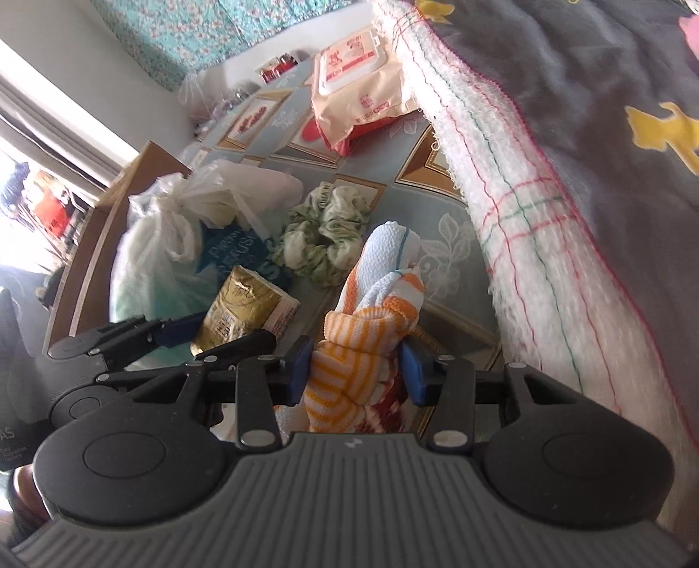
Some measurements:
Question: I'd like the distance from the camera to pixel (333,424). Write numbers in words.
Answer: one hundred eleven millimetres

Question: What's the camera depth reading for pixel (201,209)? Write numbers in words.
Answer: two hundred fifty-four millimetres

Question: Tell which is farther away: pixel (448,37) or pixel (522,240).
Answer: pixel (448,37)

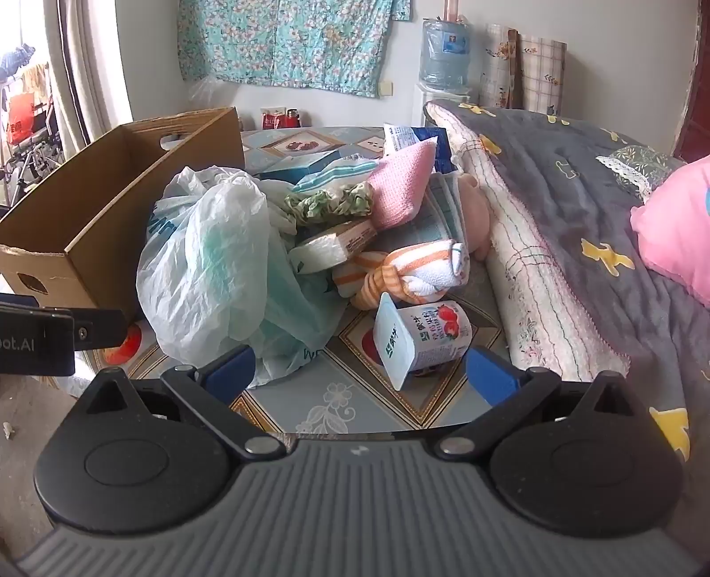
Question: I'd like the distance from the camera to pixel (537,65). Write numbers in words.
Answer: one thousand three hundred eighty-one millimetres

Question: What's the camera depth reading for pixel (521,221)? Write numbers in words.
Answer: three hundred twenty-nine millimetres

Question: Tell which is farther away: pixel (206,81) or pixel (420,195).
Answer: pixel (206,81)

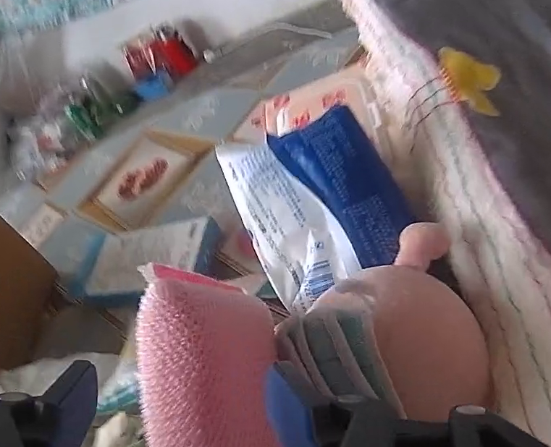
Question: I'd like the distance from the camera to pixel (538,296). Write numbers in words.
Answer: two hundred twenty-one millimetres

Question: What's the camera depth reading for pixel (56,16)? Write numbers in words.
Answer: one thousand five hundred eighty millimetres

Question: Tell which is farther away: pixel (370,176) or pixel (496,367).
Answer: pixel (370,176)

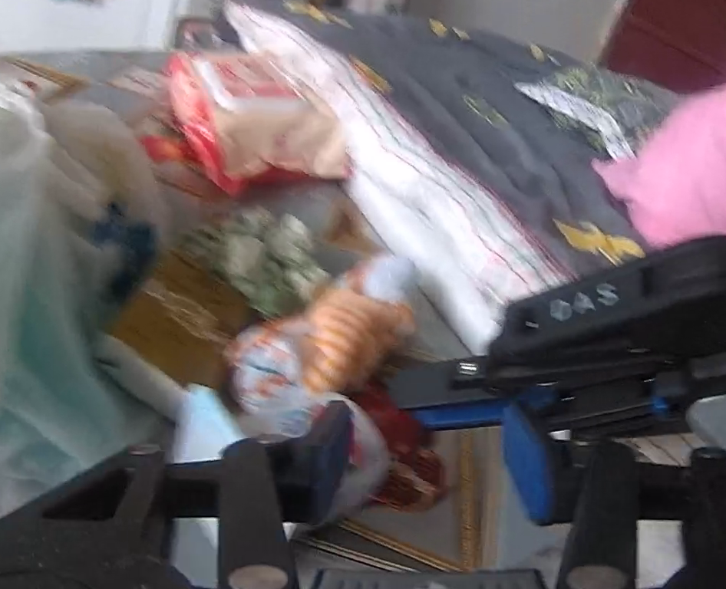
Question: I'd like the distance from the camera to pixel (719,297). Write numbers in words.
Answer: one hundred forty-four millimetres

Question: What's the camera depth reading for pixel (329,586)? Write numbers in words.
Answer: sixty-one millimetres

Question: Tell which is farther away: pixel (420,4) or pixel (644,183).
Answer: pixel (420,4)

